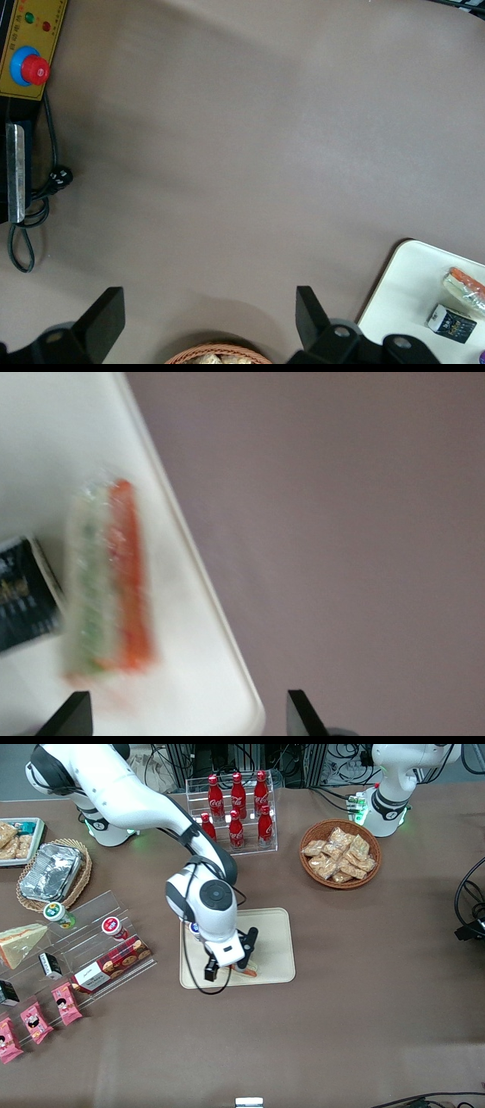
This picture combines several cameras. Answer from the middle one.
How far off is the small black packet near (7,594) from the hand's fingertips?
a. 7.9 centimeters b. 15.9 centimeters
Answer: b
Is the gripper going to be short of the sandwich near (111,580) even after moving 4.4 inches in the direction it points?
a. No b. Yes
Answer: a
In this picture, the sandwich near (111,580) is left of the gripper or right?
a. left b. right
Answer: a
